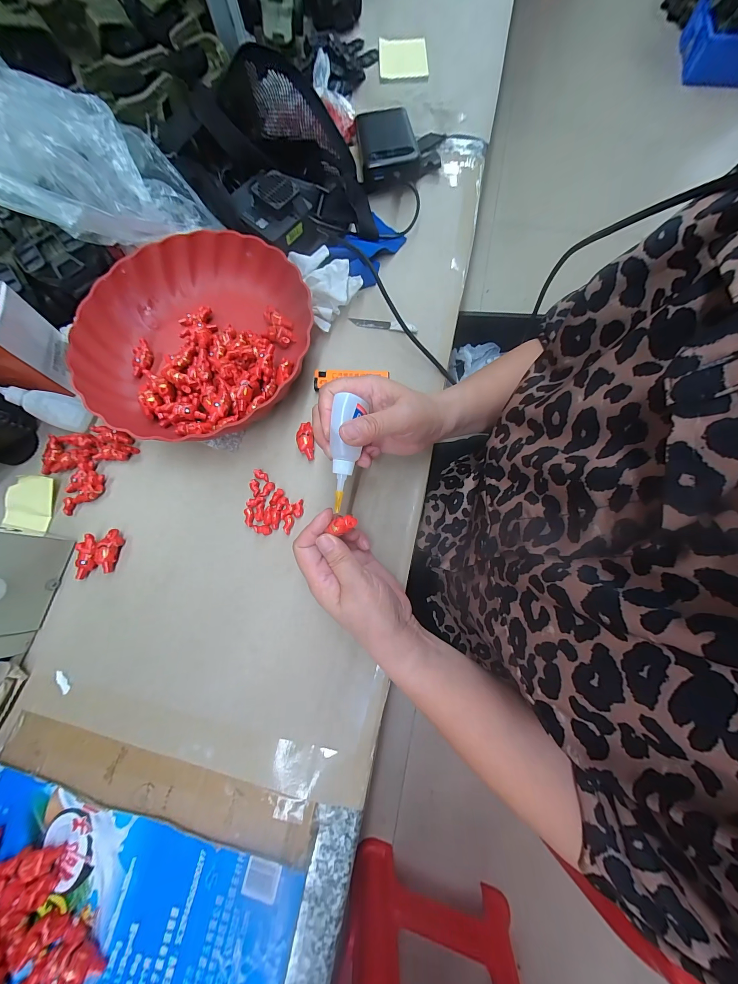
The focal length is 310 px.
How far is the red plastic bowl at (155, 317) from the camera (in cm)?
33.8
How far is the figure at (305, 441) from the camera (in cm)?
32.5
